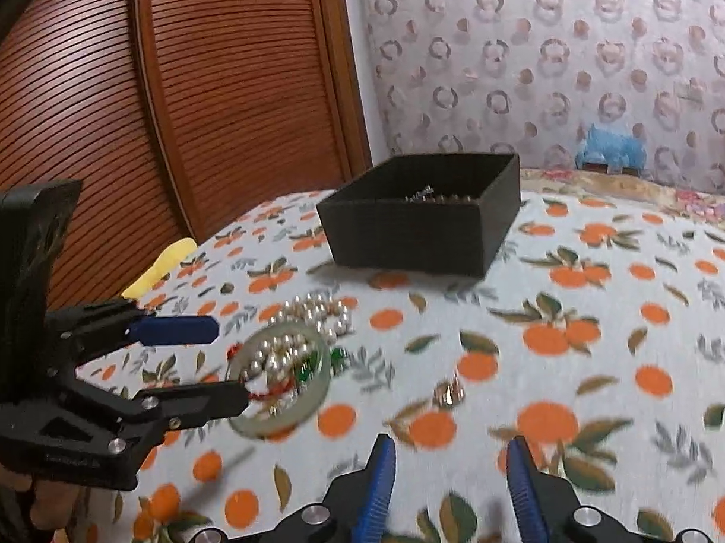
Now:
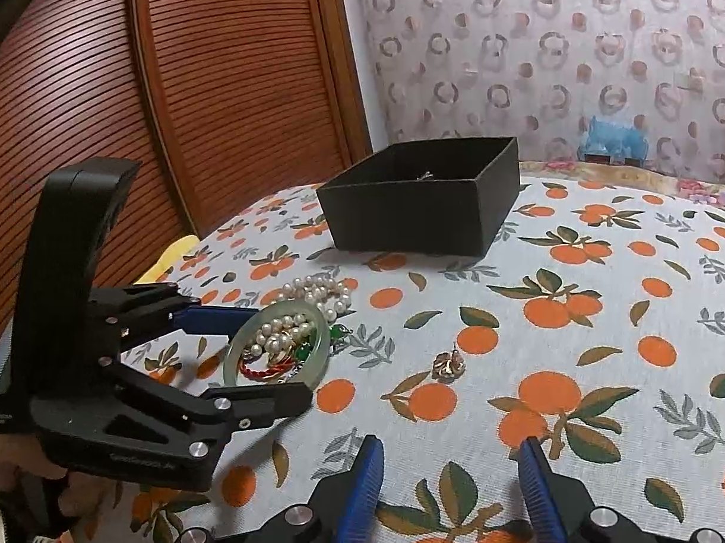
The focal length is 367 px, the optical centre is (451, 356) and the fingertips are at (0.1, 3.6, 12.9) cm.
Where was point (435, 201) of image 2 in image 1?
[437, 221]
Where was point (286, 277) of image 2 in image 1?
[285, 292]
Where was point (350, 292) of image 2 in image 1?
[350, 312]
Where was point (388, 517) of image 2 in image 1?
out of view
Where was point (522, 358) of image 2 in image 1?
[521, 387]
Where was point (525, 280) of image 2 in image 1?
[525, 304]
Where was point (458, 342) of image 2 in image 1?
[458, 368]
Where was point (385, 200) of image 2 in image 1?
[385, 218]
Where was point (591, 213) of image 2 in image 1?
[591, 233]
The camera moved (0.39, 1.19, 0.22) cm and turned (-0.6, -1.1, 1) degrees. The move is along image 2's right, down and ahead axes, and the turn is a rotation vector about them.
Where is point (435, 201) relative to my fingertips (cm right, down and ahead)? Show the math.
Match in image 1: (437, 221)
Lens distortion: too large to triangulate
Depth ≈ 22.2 cm
Right of the camera ≈ -1.0 cm
Down from the camera ≈ -10.0 cm
Offset = (right, down, depth) − fingertips = (-1.0, -10.0, 22.2) − (0.1, 3.6, 12.9) = (-1.1, -13.6, 9.3) cm
Would the fingertips close on that exact spot? no
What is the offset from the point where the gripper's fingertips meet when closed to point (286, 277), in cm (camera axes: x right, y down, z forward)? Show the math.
Match in image 1: (285, 292)
Lens distortion: too large to triangulate
Depth ≈ 27.0 cm
Right of the camera ≈ -13.3 cm
Down from the camera ≈ -6.4 cm
Offset = (right, down, depth) − fingertips = (-13.3, -6.4, 27.0) − (0.1, 3.6, 12.9) = (-13.4, -10.0, 14.1) cm
Would the fingertips close on that exact spot? no
